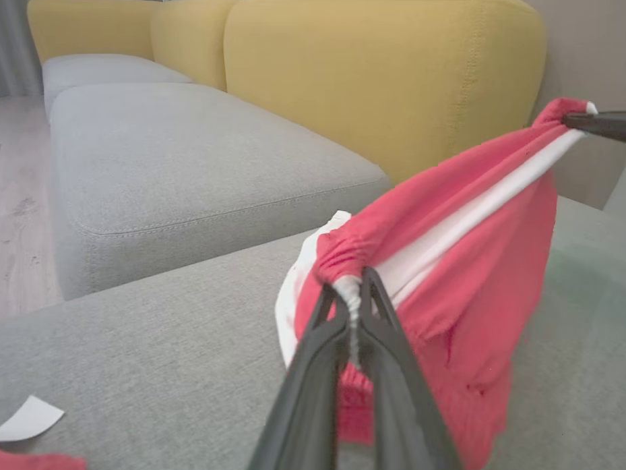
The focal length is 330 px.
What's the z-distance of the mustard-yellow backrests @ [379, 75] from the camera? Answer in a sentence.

The estimated depth of the mustard-yellow backrests @ [379, 75] from the camera is 0.709 meters.

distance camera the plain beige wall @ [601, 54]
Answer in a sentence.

Relative to the camera, the plain beige wall @ [601, 54] sits at a depth of 0.600 meters.

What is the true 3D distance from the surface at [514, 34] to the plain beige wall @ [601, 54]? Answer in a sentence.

A string stretched from the surface at [514, 34] to the plain beige wall @ [601, 54] would measure 0.219 meters.

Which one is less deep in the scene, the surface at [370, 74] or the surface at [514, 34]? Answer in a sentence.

Comparing the surface at [370, 74] with the surface at [514, 34], the nearer to the camera is the surface at [514, 34].

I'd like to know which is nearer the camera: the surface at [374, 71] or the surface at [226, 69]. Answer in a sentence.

In the comparison between the surface at [374, 71] and the surface at [226, 69], the closer to the camera is the surface at [374, 71].

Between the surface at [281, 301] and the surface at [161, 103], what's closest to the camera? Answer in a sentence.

Comparing how far the surface at [281, 301] and the surface at [161, 103] are from the camera, the nearer is the surface at [281, 301].

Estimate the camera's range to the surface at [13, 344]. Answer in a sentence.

The scene depth at the surface at [13, 344] is 0.228 meters.

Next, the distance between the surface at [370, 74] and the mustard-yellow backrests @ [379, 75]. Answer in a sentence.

The segment joining the surface at [370, 74] and the mustard-yellow backrests @ [379, 75] has a length of 0.027 meters.

